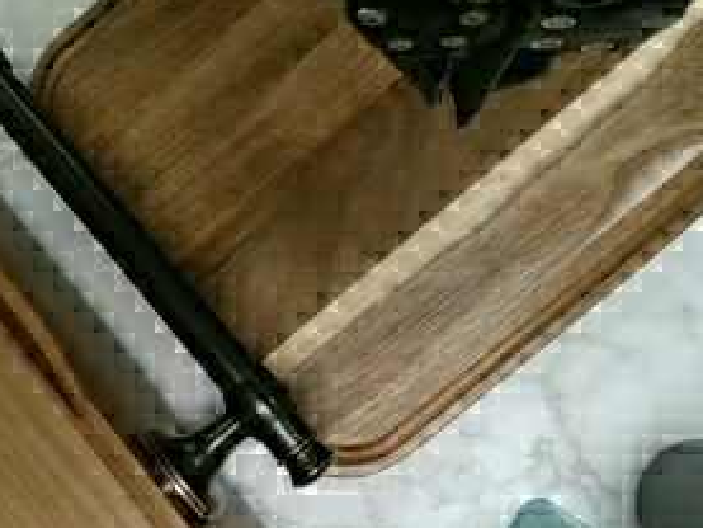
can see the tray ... Y
